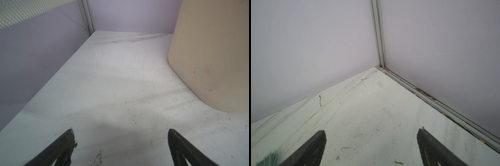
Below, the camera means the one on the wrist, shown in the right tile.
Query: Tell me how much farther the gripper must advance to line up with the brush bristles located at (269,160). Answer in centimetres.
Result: 6.0
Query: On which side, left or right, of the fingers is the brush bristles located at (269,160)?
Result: left
